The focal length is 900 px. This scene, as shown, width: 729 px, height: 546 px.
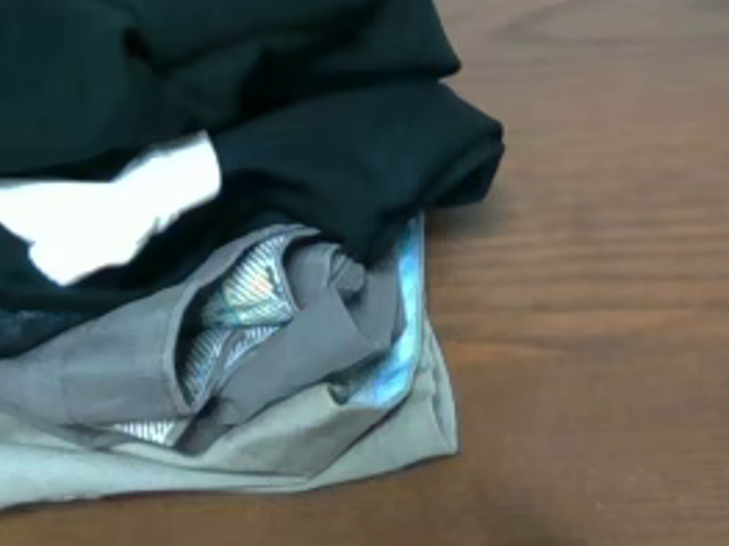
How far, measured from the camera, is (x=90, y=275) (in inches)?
10.10

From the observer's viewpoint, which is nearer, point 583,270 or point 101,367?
point 101,367

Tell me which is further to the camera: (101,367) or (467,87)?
(467,87)

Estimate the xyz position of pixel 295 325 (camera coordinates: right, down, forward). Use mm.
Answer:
(-21, 16, 273)

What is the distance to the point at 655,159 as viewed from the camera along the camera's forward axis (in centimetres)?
39.8

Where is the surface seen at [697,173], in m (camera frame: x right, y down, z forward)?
(0.141, -0.042, 0.385)

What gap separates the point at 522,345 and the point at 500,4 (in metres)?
0.282

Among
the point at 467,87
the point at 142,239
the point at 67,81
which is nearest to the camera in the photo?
the point at 67,81

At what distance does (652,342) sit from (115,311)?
0.183 meters

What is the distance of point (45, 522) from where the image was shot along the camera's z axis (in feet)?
0.974

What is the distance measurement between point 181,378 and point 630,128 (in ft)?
0.845

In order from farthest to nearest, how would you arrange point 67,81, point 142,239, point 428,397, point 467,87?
point 467,87 > point 428,397 > point 142,239 > point 67,81

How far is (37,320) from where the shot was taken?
257 millimetres

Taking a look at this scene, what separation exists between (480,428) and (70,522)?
139 millimetres

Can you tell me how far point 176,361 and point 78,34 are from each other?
0.094m

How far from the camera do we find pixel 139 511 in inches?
11.61

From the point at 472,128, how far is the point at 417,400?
0.321 ft

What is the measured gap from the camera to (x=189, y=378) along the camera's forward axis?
25.8 cm

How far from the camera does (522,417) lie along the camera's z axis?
0.301 metres

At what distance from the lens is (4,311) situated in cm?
24.6

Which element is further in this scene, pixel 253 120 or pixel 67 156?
pixel 253 120

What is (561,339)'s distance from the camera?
0.325 m

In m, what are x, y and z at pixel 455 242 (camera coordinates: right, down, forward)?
(0.038, -0.013, 0.376)
